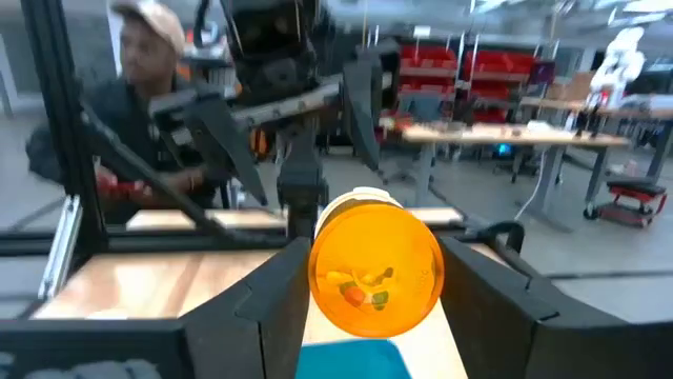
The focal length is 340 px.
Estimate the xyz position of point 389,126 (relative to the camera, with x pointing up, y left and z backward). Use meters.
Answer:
(0.525, -0.424, -2.793)

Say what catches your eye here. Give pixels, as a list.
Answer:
- person (125, 105)

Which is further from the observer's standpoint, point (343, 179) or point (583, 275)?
point (343, 179)

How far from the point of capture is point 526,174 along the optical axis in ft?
13.130

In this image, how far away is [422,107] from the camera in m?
3.239

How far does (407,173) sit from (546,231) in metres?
1.466

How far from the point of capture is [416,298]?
3.83 inches

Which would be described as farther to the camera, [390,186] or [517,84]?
[517,84]

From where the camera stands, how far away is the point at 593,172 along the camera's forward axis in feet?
9.627

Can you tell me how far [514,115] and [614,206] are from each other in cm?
130.8

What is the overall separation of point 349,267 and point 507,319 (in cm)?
4.3

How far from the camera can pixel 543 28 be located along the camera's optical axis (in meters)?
4.573

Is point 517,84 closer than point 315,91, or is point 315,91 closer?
point 315,91

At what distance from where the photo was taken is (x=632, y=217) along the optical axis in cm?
290.8

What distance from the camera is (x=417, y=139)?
94.05 inches

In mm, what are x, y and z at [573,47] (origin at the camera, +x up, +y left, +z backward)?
(1949, -3213, -4590)

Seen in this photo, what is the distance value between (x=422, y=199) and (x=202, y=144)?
3020 millimetres

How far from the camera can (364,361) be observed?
33.7 centimetres
